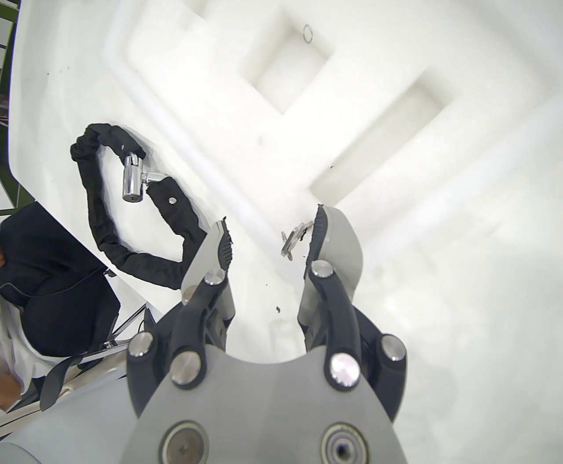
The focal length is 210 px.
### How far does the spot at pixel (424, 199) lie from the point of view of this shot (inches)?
5.0in

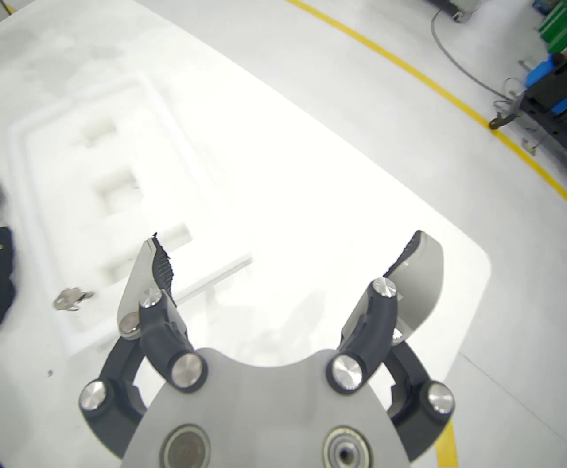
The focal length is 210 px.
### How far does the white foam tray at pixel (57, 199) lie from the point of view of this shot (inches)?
9.2in

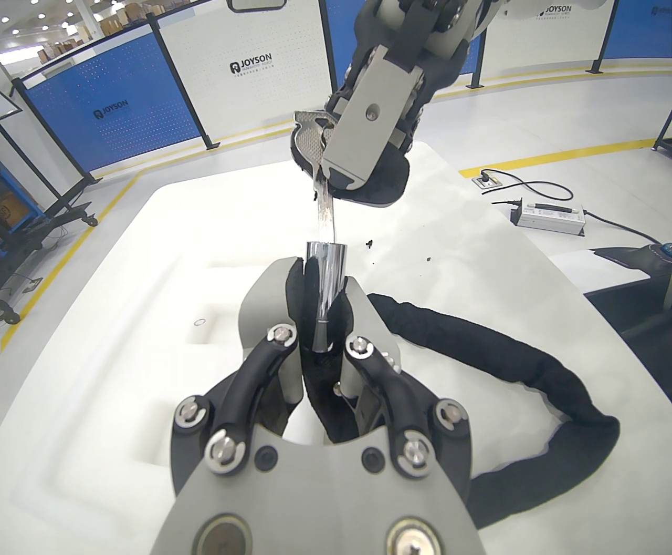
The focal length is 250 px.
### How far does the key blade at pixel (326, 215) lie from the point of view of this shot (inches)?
4.4in

